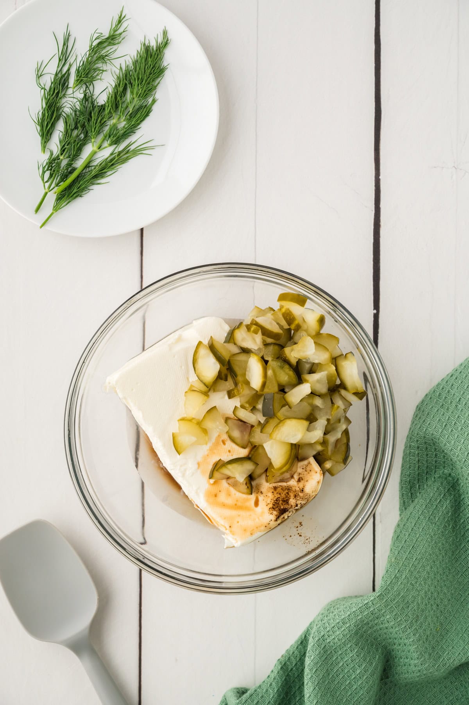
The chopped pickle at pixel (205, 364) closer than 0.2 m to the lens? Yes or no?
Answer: No
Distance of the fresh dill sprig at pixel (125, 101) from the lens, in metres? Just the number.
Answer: 0.435
